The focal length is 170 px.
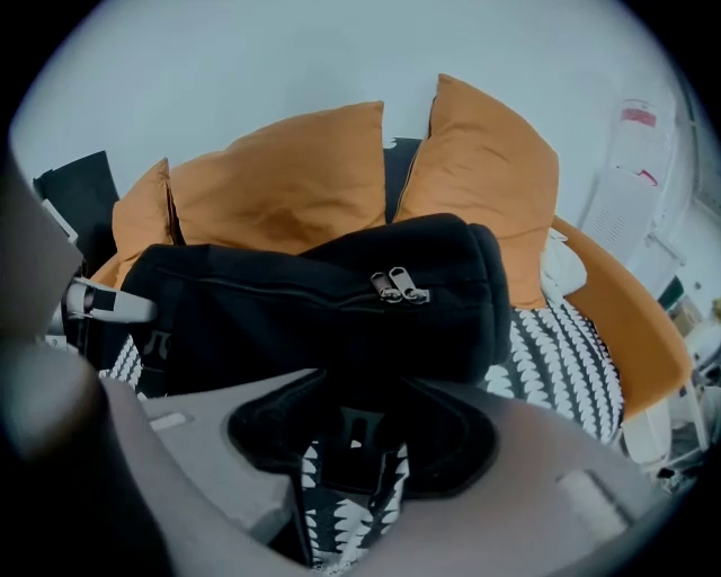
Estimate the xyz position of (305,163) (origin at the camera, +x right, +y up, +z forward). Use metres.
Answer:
(-0.093, 0.202, 0.235)

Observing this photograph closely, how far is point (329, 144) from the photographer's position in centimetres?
23.4

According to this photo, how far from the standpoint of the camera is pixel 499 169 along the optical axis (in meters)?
0.241

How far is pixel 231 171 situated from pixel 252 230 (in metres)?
0.116

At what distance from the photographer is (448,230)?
10.4 centimetres

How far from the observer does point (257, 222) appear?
0.260 metres

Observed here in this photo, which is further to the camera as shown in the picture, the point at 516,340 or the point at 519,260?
the point at 519,260

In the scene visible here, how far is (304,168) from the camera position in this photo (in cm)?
23.7

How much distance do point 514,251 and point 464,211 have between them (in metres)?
0.133

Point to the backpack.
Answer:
(328, 299)

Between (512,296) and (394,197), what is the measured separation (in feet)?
1.069

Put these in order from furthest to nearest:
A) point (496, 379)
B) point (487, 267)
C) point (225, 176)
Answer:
point (225, 176) > point (496, 379) > point (487, 267)

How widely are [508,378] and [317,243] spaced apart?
1.221 ft

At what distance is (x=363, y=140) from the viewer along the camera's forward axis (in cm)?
24.6

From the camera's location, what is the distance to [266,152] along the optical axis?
217mm

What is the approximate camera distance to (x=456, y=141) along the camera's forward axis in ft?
0.808

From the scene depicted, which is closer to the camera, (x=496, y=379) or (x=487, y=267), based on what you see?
(x=487, y=267)

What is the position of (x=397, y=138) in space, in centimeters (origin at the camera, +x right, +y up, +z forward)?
(8.7, 37.7, 34.3)
